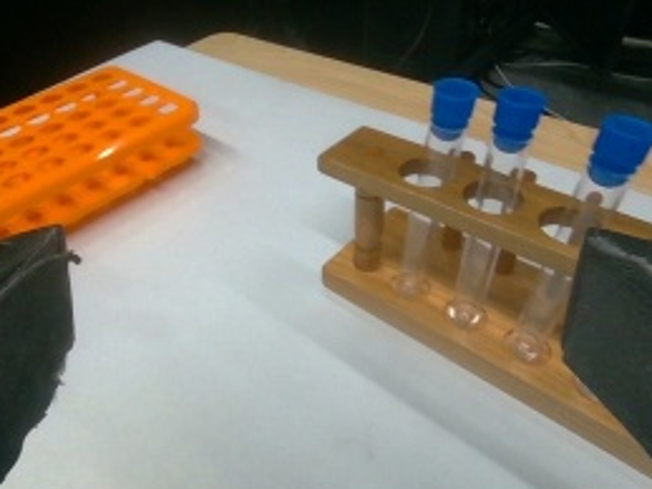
Measured end to end, the blue cap @ (628, 137) is approximately 2.4 centimetres.
